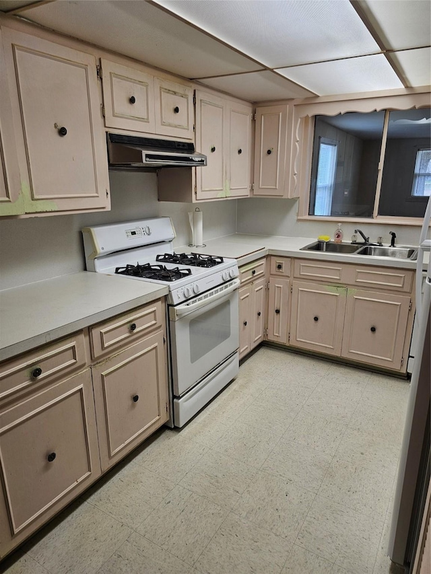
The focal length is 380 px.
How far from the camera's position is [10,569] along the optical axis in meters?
1.53

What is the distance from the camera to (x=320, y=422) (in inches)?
96.0

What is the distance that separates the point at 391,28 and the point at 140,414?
2.26 meters

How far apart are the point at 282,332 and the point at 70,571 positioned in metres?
2.30

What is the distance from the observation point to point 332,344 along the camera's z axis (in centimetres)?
314

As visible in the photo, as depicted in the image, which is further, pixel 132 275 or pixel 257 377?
pixel 257 377

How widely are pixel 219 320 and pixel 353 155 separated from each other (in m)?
2.09

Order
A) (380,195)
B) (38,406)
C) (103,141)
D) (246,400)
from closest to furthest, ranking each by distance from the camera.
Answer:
(38,406) → (103,141) → (246,400) → (380,195)

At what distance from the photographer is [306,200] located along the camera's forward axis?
363cm

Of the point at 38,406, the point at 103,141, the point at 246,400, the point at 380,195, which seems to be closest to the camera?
the point at 38,406

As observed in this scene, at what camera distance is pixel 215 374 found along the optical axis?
2.60 meters

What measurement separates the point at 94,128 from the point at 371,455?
2330 millimetres

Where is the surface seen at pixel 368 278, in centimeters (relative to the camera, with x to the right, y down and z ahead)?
(116, -7, 288)

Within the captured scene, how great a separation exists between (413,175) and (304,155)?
3.14ft

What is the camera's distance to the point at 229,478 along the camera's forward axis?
78.8 inches

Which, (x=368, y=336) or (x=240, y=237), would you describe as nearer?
(x=368, y=336)

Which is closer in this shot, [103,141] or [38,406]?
[38,406]

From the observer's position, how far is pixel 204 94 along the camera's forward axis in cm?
269

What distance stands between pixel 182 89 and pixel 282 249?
144cm

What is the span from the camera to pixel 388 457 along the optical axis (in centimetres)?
214

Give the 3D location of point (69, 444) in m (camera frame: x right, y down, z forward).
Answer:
(-0.65, 0.70, 1.68)

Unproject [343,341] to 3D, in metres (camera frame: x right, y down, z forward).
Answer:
(1.04, 0.44, 3.08)

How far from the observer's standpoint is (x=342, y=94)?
120 inches
